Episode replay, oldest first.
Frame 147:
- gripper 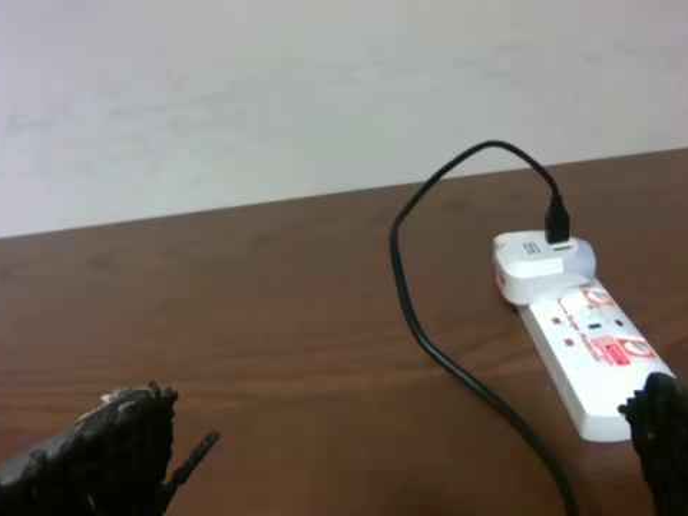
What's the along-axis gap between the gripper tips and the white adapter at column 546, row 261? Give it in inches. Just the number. 9.1
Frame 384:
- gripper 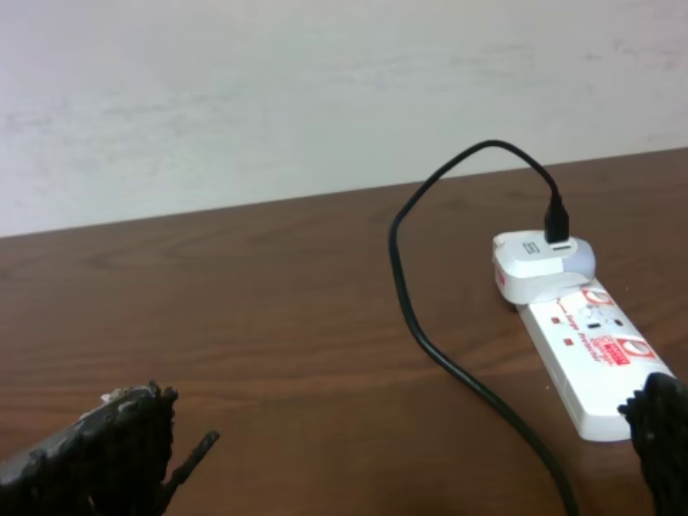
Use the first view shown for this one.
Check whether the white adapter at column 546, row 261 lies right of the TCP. yes
